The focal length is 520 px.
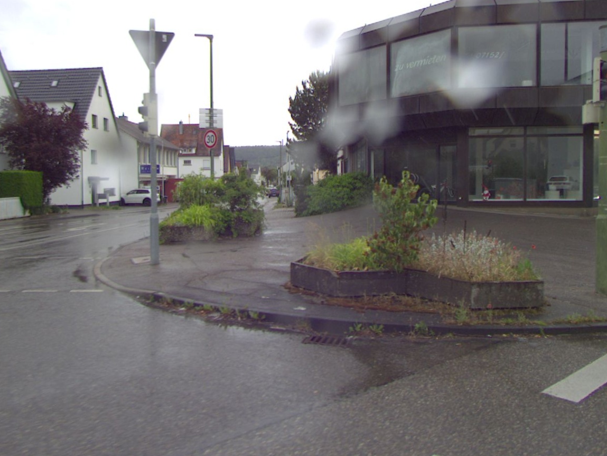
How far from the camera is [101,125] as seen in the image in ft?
139

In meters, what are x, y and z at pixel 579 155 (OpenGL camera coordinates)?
(11.15, 2.87, -22.62)

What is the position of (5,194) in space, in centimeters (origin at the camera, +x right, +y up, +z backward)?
(-1540, 163, -2559)

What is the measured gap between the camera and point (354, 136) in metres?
24.8

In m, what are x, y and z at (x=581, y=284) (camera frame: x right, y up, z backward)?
(3.95, -0.76, -8.09)

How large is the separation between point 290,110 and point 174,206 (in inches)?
803

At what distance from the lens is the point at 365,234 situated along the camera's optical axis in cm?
807

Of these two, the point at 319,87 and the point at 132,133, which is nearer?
the point at 319,87

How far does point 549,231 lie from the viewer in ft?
46.3

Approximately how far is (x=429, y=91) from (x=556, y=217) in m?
5.88

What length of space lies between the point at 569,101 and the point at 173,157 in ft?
180

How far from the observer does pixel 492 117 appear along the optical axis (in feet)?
62.0

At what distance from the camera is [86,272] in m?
9.06

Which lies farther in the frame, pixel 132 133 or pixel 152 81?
pixel 132 133

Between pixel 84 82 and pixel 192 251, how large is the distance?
35920 mm

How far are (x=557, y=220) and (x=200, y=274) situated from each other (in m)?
13.2

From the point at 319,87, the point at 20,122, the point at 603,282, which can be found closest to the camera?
the point at 603,282

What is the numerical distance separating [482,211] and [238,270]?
12.6 m

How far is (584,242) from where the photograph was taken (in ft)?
41.4

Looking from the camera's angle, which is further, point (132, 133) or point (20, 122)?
point (132, 133)

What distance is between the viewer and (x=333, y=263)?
23.3ft

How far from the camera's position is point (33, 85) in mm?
40711

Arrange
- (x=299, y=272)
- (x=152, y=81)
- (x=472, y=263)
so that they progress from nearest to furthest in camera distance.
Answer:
1. (x=472, y=263)
2. (x=299, y=272)
3. (x=152, y=81)
